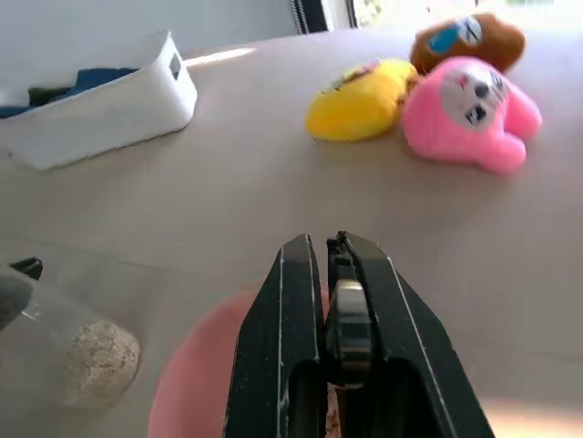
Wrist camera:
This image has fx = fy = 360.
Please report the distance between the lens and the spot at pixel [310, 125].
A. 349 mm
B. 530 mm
A.

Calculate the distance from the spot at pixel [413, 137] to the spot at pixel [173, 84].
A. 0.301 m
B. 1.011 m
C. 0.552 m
A.

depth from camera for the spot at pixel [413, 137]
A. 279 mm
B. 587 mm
A.

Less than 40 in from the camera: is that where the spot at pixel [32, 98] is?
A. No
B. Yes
B.

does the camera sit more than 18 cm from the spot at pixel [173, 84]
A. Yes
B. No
A.

